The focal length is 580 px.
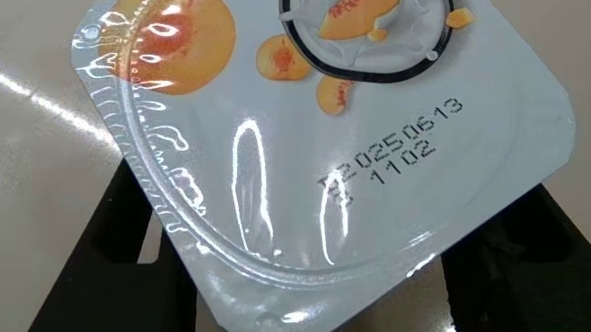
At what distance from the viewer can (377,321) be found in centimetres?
15.2

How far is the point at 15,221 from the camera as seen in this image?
15.7cm

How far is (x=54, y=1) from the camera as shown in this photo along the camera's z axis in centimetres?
18.6

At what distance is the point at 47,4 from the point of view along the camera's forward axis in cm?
18.6

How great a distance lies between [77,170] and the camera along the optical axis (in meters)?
0.16

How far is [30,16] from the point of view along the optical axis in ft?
0.60

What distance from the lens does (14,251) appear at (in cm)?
15.4

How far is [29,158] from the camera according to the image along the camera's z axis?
16.4 cm

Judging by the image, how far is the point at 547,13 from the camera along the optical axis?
0.624 feet
